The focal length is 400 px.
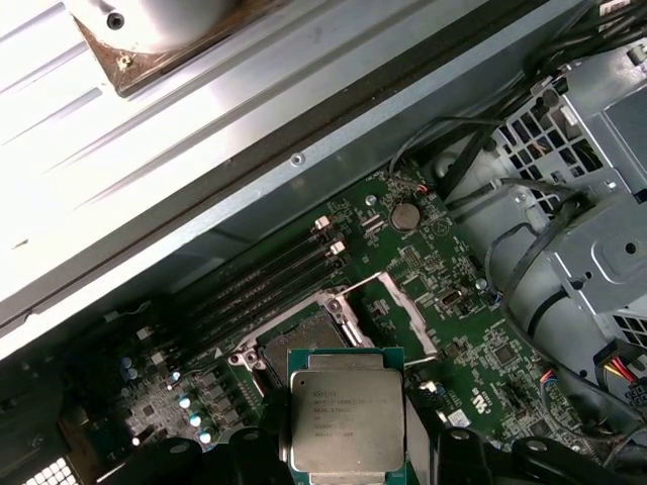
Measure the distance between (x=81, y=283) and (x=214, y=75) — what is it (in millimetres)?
221

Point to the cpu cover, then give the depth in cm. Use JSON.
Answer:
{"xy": [396, 308], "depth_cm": 29.4}

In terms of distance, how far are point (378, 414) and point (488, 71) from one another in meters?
0.173

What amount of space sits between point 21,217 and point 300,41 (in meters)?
0.261

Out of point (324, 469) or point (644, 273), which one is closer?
point (324, 469)

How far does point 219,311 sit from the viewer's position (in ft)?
0.971

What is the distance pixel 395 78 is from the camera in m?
0.150

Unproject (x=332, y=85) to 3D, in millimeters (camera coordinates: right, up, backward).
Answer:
(7, 127, -310)

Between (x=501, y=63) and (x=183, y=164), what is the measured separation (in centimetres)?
23.0

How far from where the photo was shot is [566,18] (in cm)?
18.7

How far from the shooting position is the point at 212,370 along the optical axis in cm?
29.3

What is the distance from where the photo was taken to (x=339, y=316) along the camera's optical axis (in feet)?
0.952

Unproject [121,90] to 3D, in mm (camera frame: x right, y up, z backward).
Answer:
(-158, 123, -310)

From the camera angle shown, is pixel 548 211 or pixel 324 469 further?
pixel 548 211

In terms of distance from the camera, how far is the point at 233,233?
23.2cm

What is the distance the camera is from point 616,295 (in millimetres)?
209

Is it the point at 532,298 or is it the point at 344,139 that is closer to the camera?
the point at 344,139

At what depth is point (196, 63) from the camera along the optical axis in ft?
1.034
